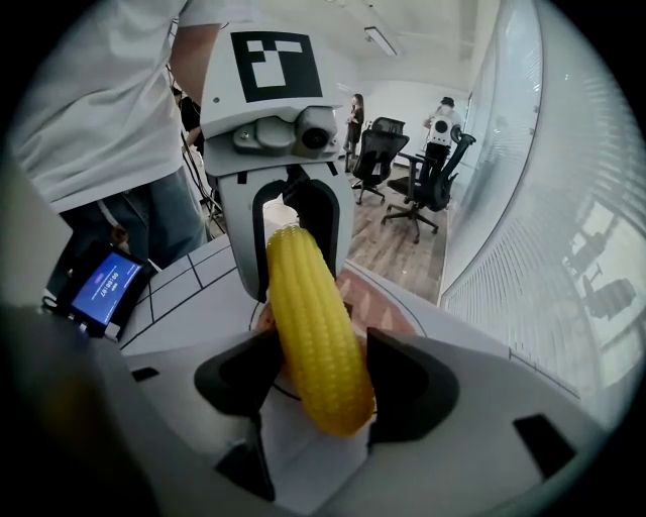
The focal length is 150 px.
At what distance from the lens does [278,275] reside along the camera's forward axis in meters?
0.105

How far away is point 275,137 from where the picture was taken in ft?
0.271

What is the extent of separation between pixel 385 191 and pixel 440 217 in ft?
2.960

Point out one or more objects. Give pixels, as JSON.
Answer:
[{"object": "lit phone screen", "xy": [102, 287]}]

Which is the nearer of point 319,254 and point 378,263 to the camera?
point 319,254

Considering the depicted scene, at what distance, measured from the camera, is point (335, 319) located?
0.084m

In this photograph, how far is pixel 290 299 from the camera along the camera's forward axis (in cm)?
9.2

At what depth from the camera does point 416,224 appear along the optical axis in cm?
137.3

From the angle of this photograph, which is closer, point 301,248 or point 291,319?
point 291,319

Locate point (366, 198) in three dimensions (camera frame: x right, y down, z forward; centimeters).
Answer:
(61.0, -76.2, 196.0)

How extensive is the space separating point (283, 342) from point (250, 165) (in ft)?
0.394

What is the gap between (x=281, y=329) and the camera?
0.086 metres

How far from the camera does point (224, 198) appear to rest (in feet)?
0.284

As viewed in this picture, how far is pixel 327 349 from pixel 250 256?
0.081 meters

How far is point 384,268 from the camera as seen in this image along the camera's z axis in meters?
1.093

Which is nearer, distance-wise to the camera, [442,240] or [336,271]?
[336,271]

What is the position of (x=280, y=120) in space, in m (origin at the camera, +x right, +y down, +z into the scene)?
(-0.028, -0.090, 0.081)
